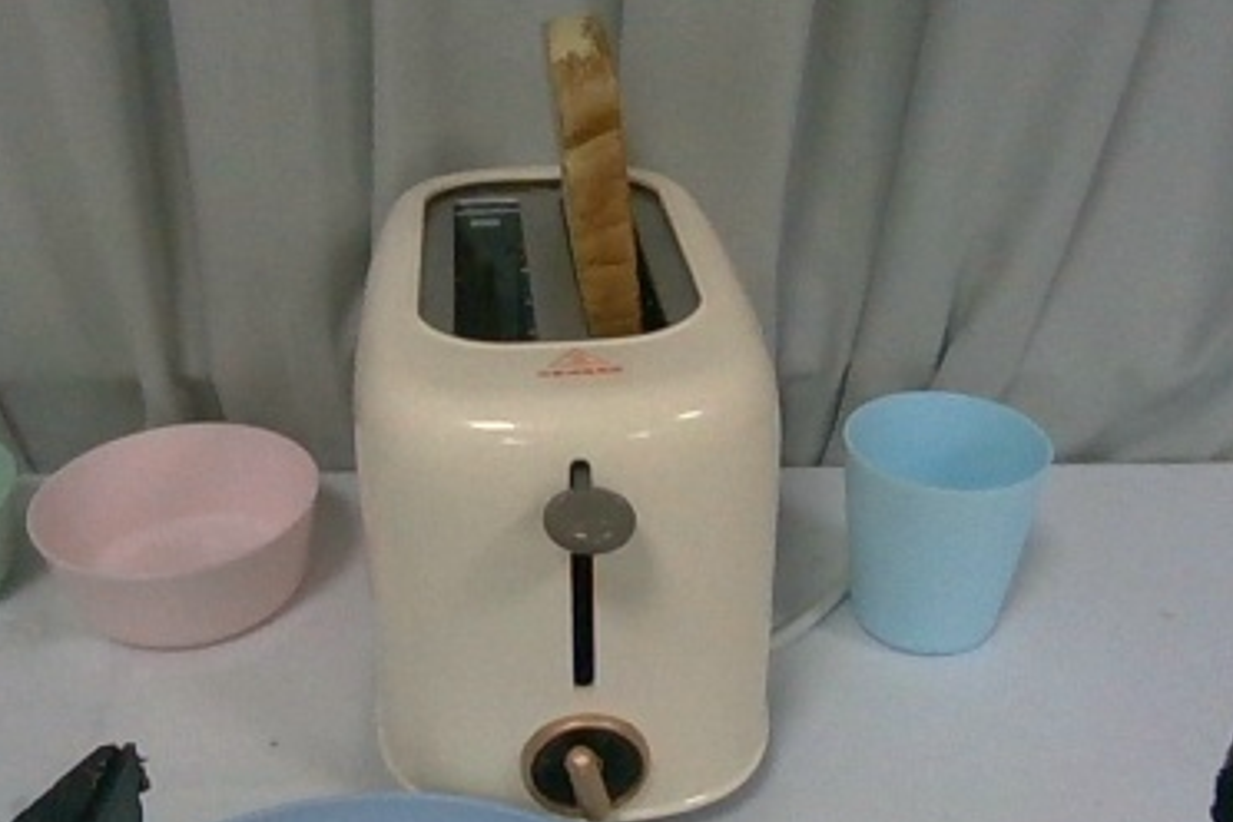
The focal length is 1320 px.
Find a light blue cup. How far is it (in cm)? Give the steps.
Location: (913, 571)
Opposite edges: (947, 392), (947, 654)
Size in pixels = 654 − 392 = 262 px
Physical size ≈ 10.3 cm
Depth = focal length × physical size / size in pixels = 1320 × 10.3 / 262 = 51.9 cm
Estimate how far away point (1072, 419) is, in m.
0.61
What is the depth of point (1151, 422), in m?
0.62
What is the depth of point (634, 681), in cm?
39.4
